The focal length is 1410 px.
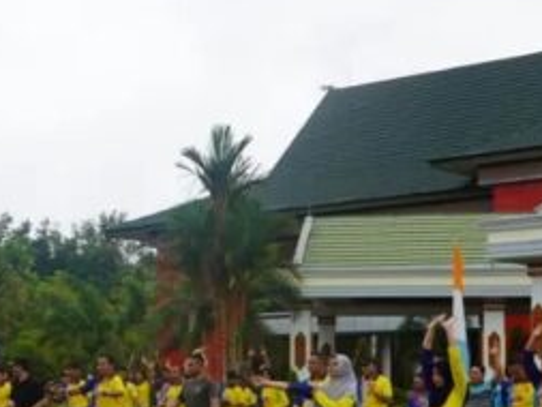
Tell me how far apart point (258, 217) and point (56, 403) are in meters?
7.36

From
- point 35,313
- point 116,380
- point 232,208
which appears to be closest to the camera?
point 116,380

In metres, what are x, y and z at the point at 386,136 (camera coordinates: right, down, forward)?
(4.07, -2.38, 51.27)

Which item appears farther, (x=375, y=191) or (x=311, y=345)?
(x=375, y=191)

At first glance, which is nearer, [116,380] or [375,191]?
[116,380]

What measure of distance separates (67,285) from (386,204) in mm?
26775

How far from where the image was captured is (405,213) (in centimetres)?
4737

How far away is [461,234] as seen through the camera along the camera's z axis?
38.0 m

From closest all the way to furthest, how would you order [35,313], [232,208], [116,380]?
[116,380]
[232,208]
[35,313]

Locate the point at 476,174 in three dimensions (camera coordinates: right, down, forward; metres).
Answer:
(6.01, -0.83, 42.67)

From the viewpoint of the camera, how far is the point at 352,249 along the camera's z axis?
3799cm

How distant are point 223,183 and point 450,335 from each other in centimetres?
2465

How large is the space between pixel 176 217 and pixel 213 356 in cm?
453

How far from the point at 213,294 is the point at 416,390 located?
1810 centimetres

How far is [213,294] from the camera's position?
1484 inches

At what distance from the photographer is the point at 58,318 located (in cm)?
5551

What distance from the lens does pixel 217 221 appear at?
37.1m

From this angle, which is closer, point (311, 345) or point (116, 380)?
point (116, 380)

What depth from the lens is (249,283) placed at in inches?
1471

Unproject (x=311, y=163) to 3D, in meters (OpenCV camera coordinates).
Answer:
(1.45, -1.43, 52.29)

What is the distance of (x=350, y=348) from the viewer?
4740cm

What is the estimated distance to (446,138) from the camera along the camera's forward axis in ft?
162

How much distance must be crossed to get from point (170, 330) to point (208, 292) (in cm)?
177
